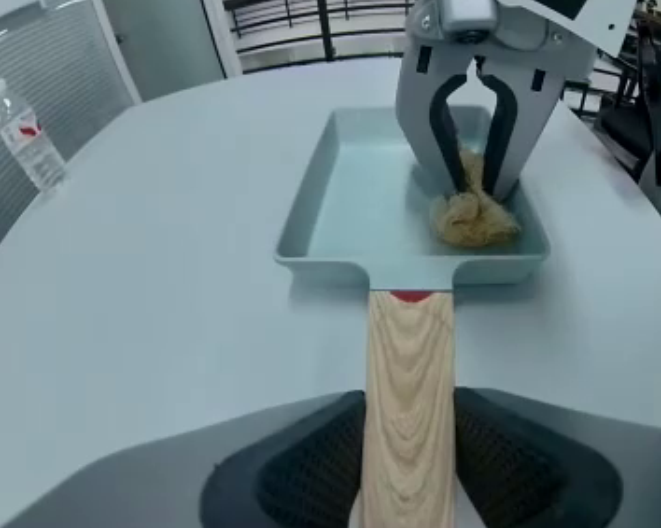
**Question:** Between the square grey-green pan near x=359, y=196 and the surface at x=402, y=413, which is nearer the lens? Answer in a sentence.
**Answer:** It's the surface at x=402, y=413.

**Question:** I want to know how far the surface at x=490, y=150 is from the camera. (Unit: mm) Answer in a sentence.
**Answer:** That's 159 millimeters.

